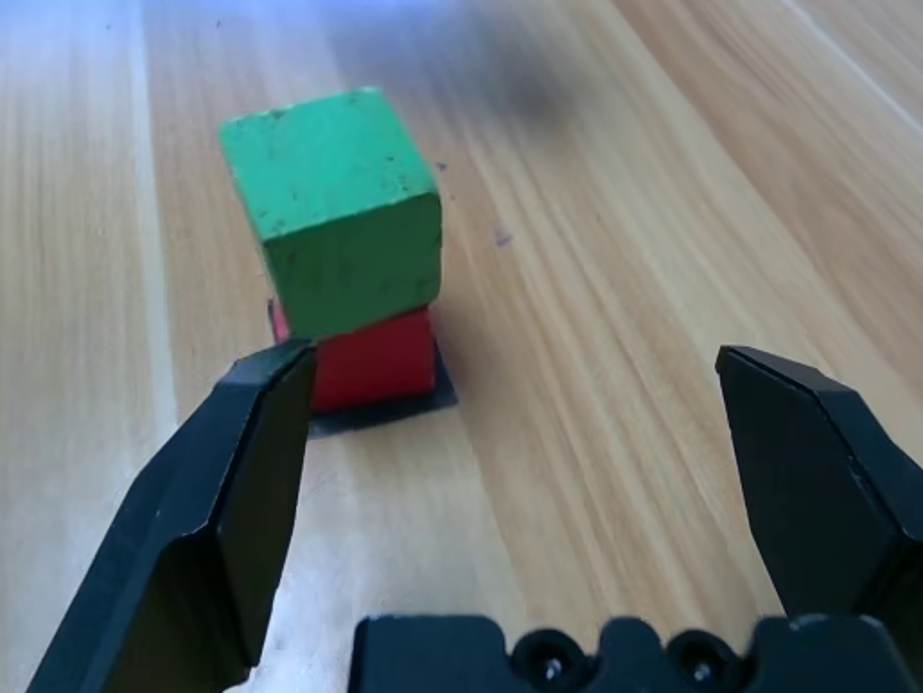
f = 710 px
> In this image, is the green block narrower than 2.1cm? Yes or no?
No
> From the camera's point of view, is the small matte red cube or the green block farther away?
The small matte red cube
